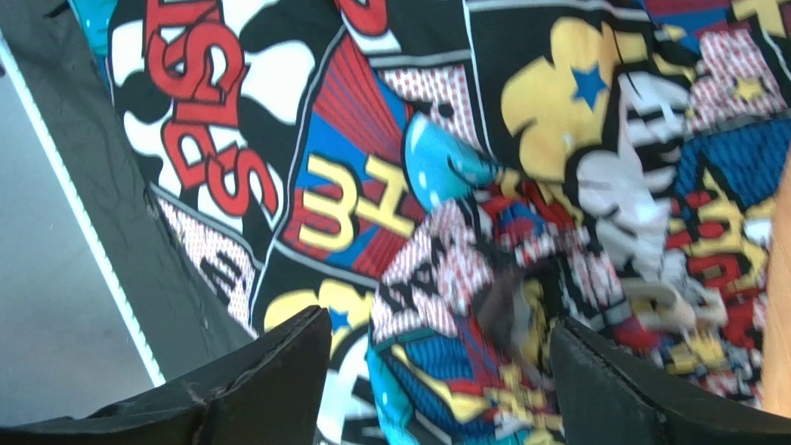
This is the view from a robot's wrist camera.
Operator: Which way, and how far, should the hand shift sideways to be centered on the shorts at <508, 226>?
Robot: Right: 2.9 cm
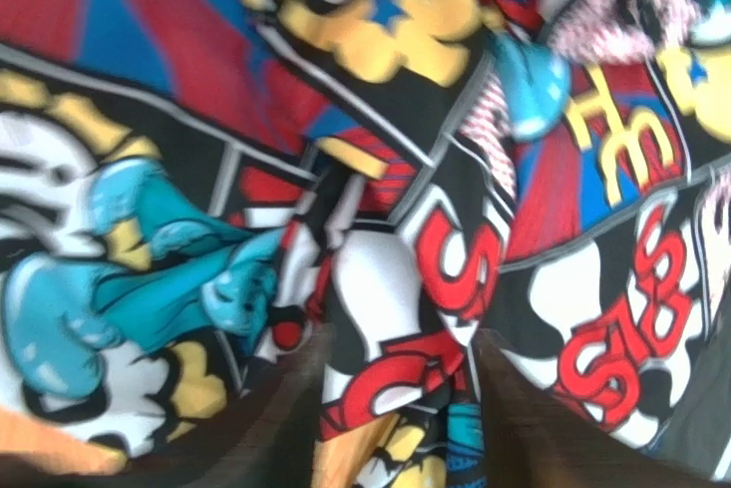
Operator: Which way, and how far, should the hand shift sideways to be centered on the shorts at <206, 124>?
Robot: Left: 7.1 cm
